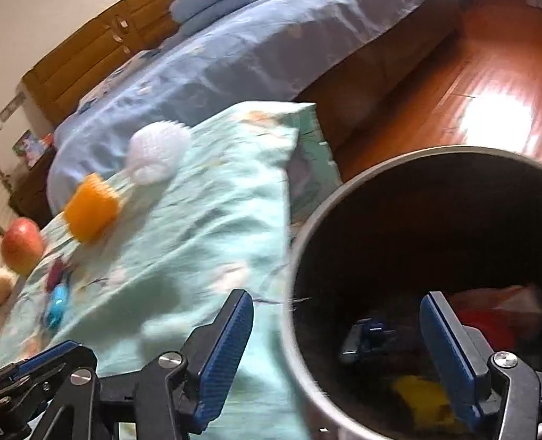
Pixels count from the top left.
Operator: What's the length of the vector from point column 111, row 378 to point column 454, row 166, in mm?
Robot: Approximately 238 millimeters.
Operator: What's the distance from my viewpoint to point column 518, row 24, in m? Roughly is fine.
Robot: Approximately 1.12 meters.
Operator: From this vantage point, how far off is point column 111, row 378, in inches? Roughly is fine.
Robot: Approximately 3 inches.
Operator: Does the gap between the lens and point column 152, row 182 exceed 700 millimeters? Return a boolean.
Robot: False
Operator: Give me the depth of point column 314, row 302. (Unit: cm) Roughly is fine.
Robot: Approximately 21 centimeters.
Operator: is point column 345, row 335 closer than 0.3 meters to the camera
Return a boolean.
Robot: True
